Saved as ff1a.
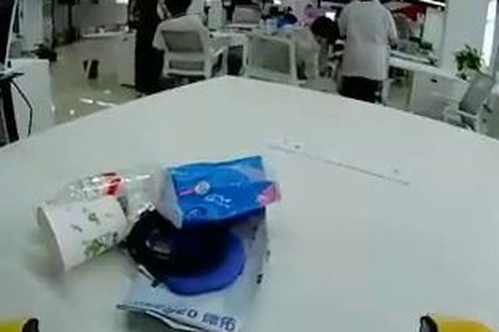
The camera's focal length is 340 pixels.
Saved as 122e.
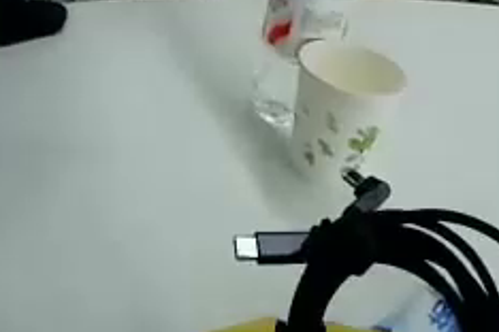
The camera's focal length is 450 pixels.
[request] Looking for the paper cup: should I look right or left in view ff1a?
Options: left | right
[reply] left
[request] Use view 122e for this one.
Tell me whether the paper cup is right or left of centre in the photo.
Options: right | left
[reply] right
